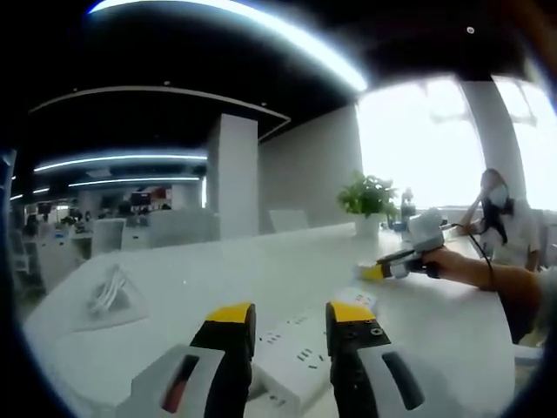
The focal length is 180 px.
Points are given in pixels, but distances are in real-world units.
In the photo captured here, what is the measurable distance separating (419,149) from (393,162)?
15.17 inches

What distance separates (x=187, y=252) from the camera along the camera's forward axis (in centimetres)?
62.2

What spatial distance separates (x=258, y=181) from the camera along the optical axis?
3.524m

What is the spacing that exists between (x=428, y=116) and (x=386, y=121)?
59.5cm

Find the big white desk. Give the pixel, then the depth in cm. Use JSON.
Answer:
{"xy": [261, 270], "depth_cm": 44.9}

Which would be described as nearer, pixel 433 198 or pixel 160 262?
pixel 160 262

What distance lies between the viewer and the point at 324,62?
5.236 feet

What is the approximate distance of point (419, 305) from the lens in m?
0.216

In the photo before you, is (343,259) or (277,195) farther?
(277,195)

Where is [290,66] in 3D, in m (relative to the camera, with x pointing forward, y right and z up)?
(1.729, 0.058, 1.889)

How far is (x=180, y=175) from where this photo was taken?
12.576 ft

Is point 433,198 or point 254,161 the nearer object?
point 433,198

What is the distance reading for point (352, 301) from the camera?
0.229 metres

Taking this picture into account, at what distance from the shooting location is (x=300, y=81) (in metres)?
2.013

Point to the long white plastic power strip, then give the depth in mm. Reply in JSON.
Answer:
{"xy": [291, 361], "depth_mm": 129}

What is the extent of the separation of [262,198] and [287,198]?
651mm

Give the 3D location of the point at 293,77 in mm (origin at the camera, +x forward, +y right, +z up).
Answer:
(1950, 109, 1876)

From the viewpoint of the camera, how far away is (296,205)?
301.8cm

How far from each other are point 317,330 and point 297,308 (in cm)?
8.9
